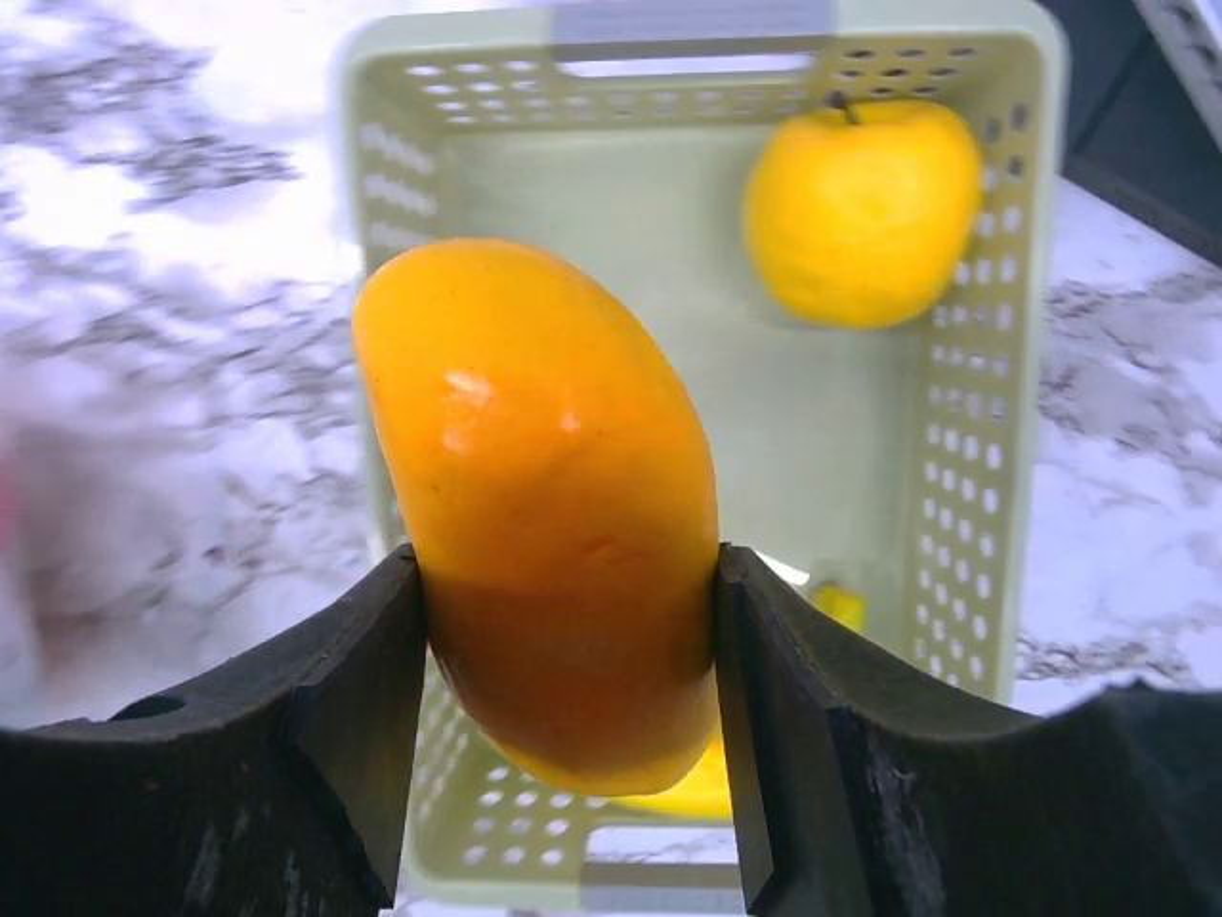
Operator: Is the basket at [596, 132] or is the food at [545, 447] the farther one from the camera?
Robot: the basket
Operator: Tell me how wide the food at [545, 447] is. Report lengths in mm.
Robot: 51 millimetres
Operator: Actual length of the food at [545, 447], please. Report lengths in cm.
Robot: 10.6 centimetres
